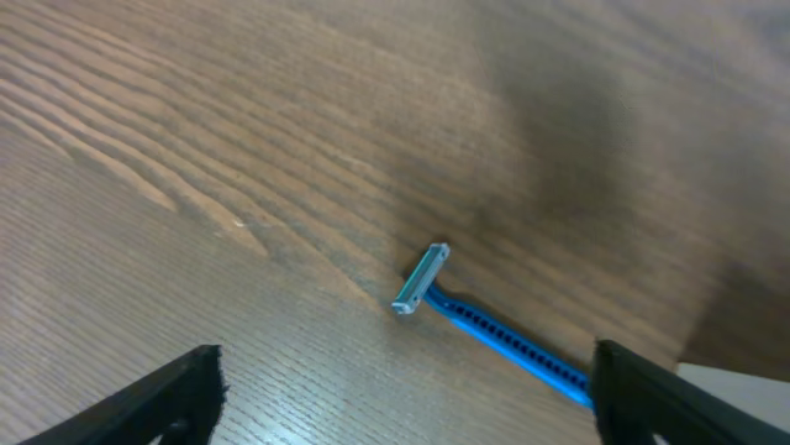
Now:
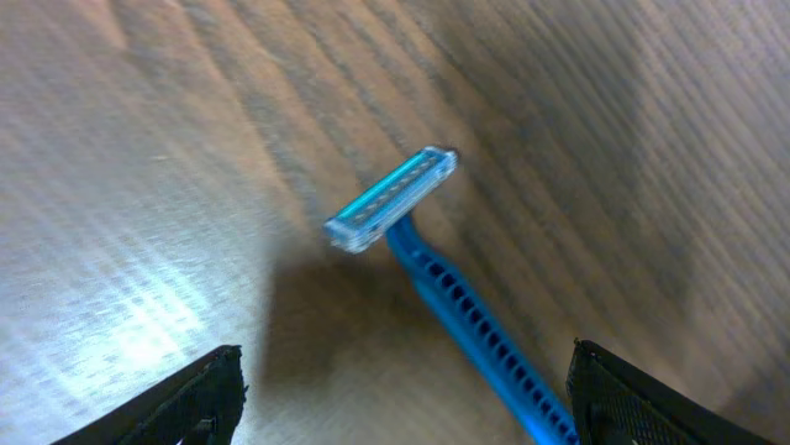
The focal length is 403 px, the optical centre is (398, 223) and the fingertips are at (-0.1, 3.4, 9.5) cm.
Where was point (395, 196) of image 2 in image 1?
[421, 277]
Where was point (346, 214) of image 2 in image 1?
[399, 296]
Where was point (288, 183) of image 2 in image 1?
[366, 291]
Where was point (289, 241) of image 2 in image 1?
[377, 322]
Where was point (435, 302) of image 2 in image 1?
[467, 328]
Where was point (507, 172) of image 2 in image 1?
[482, 240]
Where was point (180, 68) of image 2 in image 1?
[296, 254]
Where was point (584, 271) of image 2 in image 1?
[553, 279]
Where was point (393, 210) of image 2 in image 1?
[422, 285]
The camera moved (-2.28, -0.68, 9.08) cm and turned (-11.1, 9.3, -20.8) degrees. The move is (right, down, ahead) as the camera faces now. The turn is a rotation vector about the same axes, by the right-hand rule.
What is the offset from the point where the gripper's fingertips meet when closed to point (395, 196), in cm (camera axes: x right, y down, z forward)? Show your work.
Same point in image 1: (421, 277)
Lens distortion: small
With the camera's turn undone = (421, 277) rotated by (11.1, -9.3, 20.8) degrees = (350, 193)
Parallax in x = 350 - 395 = -45 px
Pixels from centre = 350 - 398 = -48 px
Depth = (focal length × move right - pixels from centre × move ahead) / parallax = (403 × (-2.28) - (-48) × 9.08) / (-45) = (-918.84 - (-435.84)) / (-45) = -483 / (-45) = 10.7 cm
Right of the camera = (x - centre x) × depth / focal length = (395 - 398) × 10.7 / 403 = -0.1 cm
Down from the camera = (y - centre y) × depth / focal length = (196 - 223) × 10.7 / 403 = -0.7 cm
From the fingertips = (right, down, depth) - fingertips = (-0.1, -0.7, 10.7) - (-0.1, 3.4, 9.5) = (0.0, -4.1, 1.2) cm
Between the fingers? no
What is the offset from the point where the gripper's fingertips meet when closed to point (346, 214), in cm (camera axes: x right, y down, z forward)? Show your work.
Same point in image 1: (399, 296)
Lens distortion: small
With the camera's turn undone = (399, 296) rotated by (11.1, -9.3, 20.8) degrees = (323, 203)
Parallax in x = 323 - 346 = -23 px
Pixels from centre = 323 - 398 = -75 px
Depth = (focal length × move right - pixels from centre × move ahead) / parallax = (403 × (-2.28) - (-75) × 9.08) / (-23) = (-918.84 - (-681)) / (-23) = -237.84 / (-23) = 10.3 cm
Right of the camera = (x - centre x) × depth / focal length = (346 - 398) × 10.3 / 403 = -1.3 cm
Down from the camera = (y - centre y) × depth / focal length = (214 - 223) × 10.3 / 403 = -0.2 cm
From the fingertips = (right, down, depth) - fingertips = (-1.3, -0.2, 10.3) - (-0.1, 3.4, 9.5) = (-1.2, -3.6, 0.8) cm
Between the fingers? no
